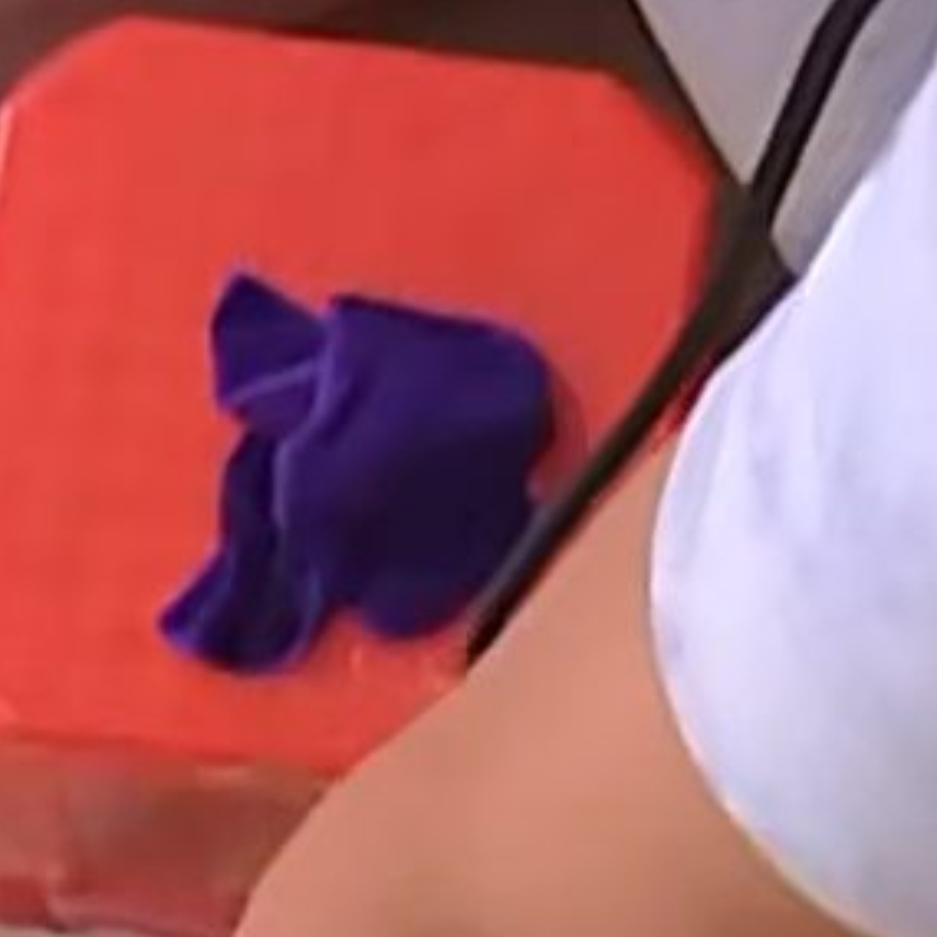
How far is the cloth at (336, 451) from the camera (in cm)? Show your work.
Endpoints: (214, 408), (560, 408)
Actual size ≈ 12.0 cm
Size in pixels = 560 - 214 = 346 px
Focal length ≈ 2560 px
Depth = focal length × actual size / size in pixels = 2560 × 12.0 / 346 = 88.8 cm
